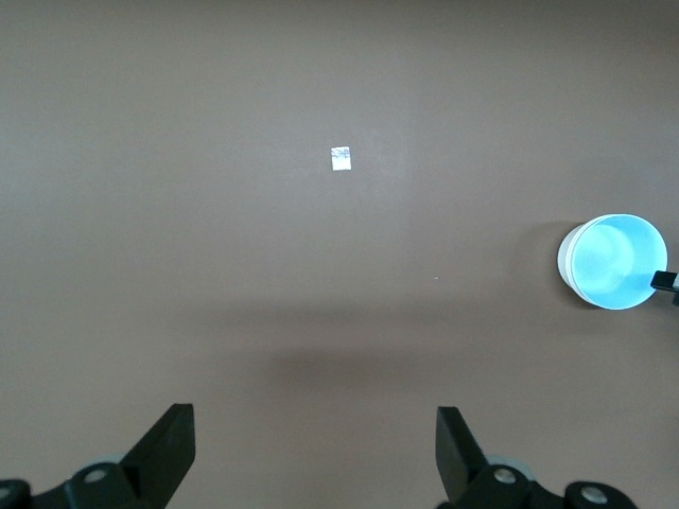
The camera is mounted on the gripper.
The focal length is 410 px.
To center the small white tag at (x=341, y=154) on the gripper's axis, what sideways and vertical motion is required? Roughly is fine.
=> 1 cm to the right; 17 cm up.
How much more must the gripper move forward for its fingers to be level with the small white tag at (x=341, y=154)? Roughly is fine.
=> 40 cm.
